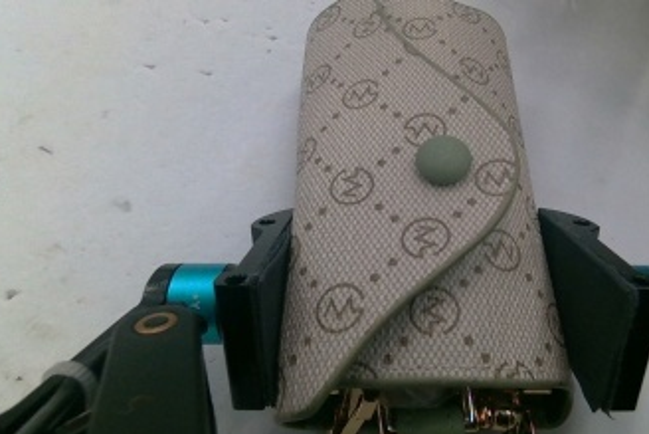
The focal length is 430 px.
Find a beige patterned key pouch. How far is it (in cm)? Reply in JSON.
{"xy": [420, 322], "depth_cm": 7.0}
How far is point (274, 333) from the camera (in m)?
0.073
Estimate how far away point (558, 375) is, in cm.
7.1
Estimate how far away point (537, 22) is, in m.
0.169
